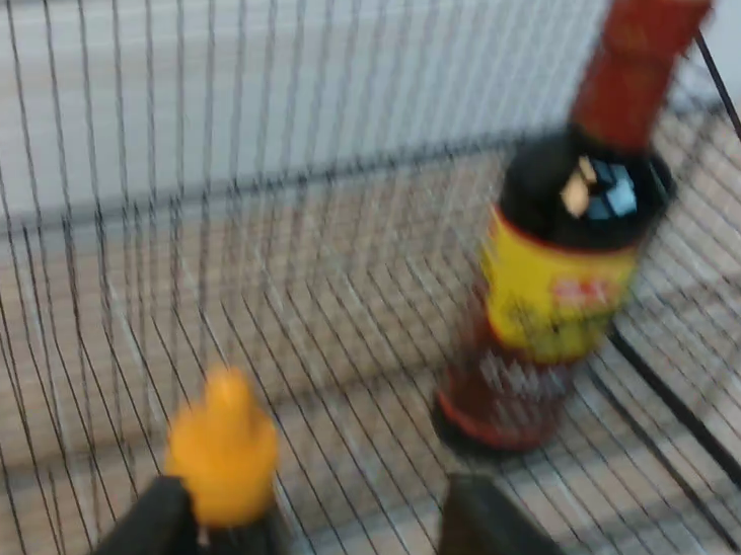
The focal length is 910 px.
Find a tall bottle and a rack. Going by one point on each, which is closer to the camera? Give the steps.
Tall bottle: pixel (586, 191), depth ≈ 34.5 cm
Rack: pixel (175, 156), depth ≈ 53.2 cm
Depths: 34.5 < 53.2
Closer to the camera: tall bottle
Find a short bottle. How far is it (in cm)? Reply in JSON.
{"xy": [221, 458], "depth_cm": 28.3}
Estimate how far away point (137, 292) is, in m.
0.585
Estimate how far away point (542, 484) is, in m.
0.493
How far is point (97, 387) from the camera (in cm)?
52.7
